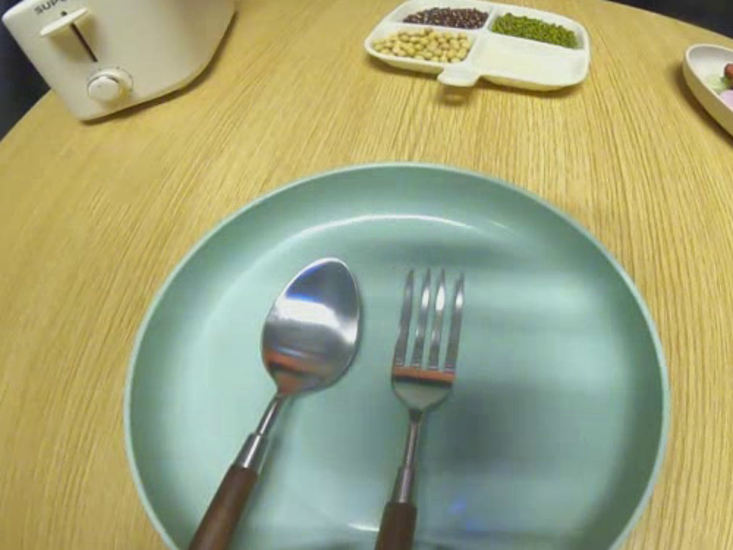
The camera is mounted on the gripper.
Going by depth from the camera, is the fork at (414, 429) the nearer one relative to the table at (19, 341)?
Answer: Yes.
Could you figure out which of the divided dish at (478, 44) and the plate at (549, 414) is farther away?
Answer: The divided dish.
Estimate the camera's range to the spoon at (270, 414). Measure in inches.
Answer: Roughly 6.8 inches.
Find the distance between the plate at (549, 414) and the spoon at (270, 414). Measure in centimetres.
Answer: Roughly 10.7 centimetres.
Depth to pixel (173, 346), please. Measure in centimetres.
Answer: Roughly 19.2 centimetres.
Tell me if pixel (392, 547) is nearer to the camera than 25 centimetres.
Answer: Yes.
